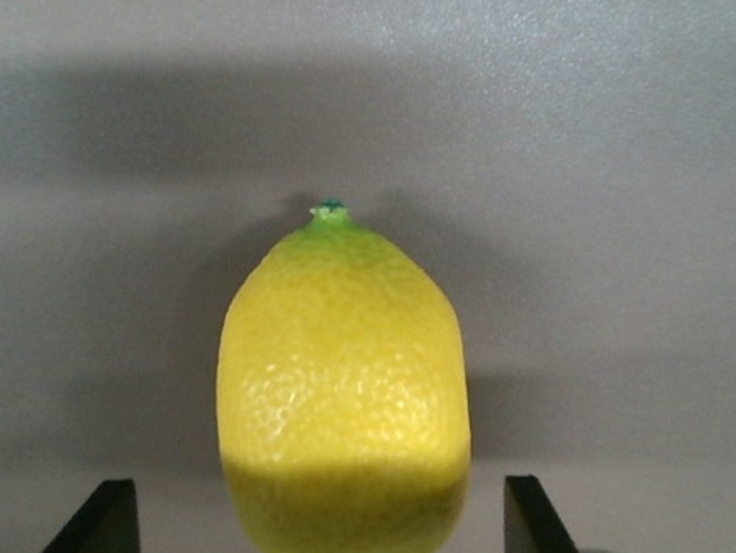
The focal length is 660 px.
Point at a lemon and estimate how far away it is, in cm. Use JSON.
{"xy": [345, 426], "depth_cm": 12.6}
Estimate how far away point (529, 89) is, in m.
0.168
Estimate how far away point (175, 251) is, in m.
0.180
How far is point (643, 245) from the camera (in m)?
0.178
